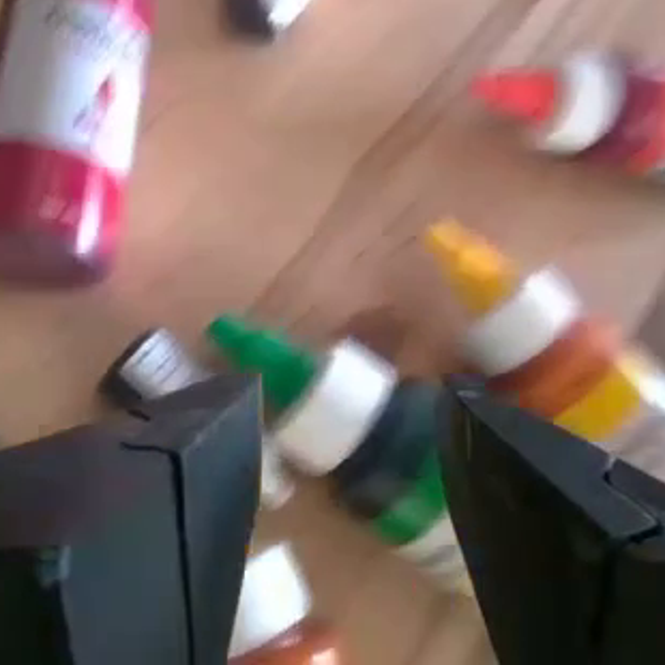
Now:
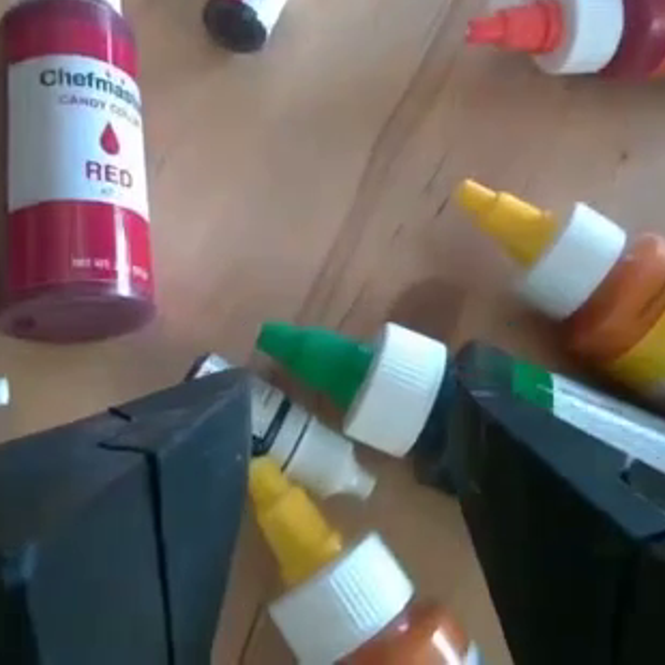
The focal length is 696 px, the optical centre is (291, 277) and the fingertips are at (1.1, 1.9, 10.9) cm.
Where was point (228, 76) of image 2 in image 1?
[231, 62]
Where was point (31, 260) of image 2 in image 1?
out of view
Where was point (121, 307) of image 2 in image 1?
[76, 263]
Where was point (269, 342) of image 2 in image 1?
[220, 330]
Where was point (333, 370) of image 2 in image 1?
[276, 373]
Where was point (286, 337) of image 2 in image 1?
[238, 330]
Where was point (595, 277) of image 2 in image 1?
[532, 346]
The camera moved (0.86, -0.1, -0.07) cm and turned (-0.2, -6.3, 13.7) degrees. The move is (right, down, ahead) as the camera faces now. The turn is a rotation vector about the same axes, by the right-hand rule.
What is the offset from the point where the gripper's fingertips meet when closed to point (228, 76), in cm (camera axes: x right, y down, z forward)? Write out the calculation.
In image 1: (231, 62)
Lens distortion: small
Without the rotation = (231, 62) rotated by (0.2, 6.3, -13.7) degrees = (258, 72)
Parallax in x = 258 - 228 = 30 px
Pixels from centre = 258 - 291 = -33 px
Depth = (focal length * move right - pixels from centre * move ahead) / parallax = (696 * 0.86 - (-33) * (-0.07)) / 30 = (598.56 - 2.31) / 30 = 596.25 / 30 = 19.9 cm
Right of the camera = (x - centre x) * depth / focal length = (228 - 291) * 19.9 / 696 = -1.8 cm
Down from the camera = (y - centre y) * depth / focal length = (76 - 277) * 19.9 / 696 = -5.7 cm
From the fingertips = (right, down, depth) - fingertips = (-1.8, -5.7, 19.9) - (1.1, 1.9, 10.9) = (-2.9, -7.6, 9.0) cm
Is that point where the fingertips would close? no
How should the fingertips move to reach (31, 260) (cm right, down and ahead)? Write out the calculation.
In image 1: out of view, so can't triangulate
Estimated depth: about 14.2 cm
Right of the camera = (x - centre x) * depth / focal length = (31 - 291) * 14.2 / 696 = -5.3 cm
Down from the camera = (y - centre y) * depth / focal length = (260 - 277) * 14.2 / 696 = -0.3 cm
From the fingertips = (right, down, depth) - fingertips = (-5.3, -0.3, 14.2) - (1.1, 1.9, 10.9) = (-6.4, -2.2, 3.3) cm
Is that point where the fingertips would close? no
